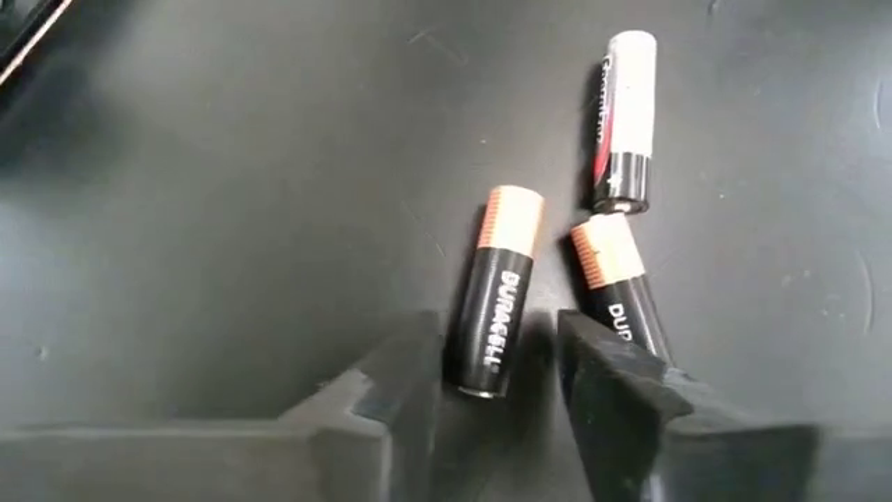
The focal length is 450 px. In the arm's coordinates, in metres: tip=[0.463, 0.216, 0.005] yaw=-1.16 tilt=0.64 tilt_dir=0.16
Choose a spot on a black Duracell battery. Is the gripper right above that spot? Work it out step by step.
Black Duracell battery: at (498, 290)
Spot straight below the gripper: (494, 330)
Gap right in the picture ≈ -0.002 m
Gap up in the picture ≈ 0.008 m
Picture right, in the arm's axes = (cos(yaw), sin(yaw)) = (cos(-1.16), sin(-1.16)) = (0.399, -0.917)
Picture up, in the arm's axes = (-sin(yaw), cos(yaw)) = (0.917, 0.399)
Move = gap right * picture right + gap up * picture up = -0.002 * (0.399, -0.917) + 0.008 * (0.917, 0.399) = (0.007, 0.005) m
Goal = tip + move = (0.463, 0.216) + (0.007, 0.005) = (0.470, 0.221) m
Distance to move = sqrt(0.007^2 + 0.005^2) = 0.009 m
Lined up (within 0.02 m)? 0.009 < 0.02, so yes
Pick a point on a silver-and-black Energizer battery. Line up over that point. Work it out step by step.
Silver-and-black Energizer battery: at (623, 123)
Spot straight below the gripper: (494, 330)
Gap right in the picture ≈ 0.031 m
Gap up in the picture ≈ 0.052 m
Picture right, in the arm's axes = (cos(yaw), sin(yaw)) = (cos(-1.16), sin(-1.16)) = (0.399, -0.917)
Picture up, in the arm's axes = (-sin(yaw), cos(yaw)) = (0.917, 0.399)
Move = gap right * picture right + gap up * picture up = 0.031 * (0.399, -0.917) + 0.052 * (0.917, 0.399) = (0.060, -0.008) m
Goal = tip + move = (0.463, 0.216) + (0.060, -0.008) = (0.523, 0.208) m
Distance to move = sqrt(0.060^2 + (-0.008)^2) = 0.061 m
Already lined up (within 0.02 m)? 0.061 >= 0.02, so no
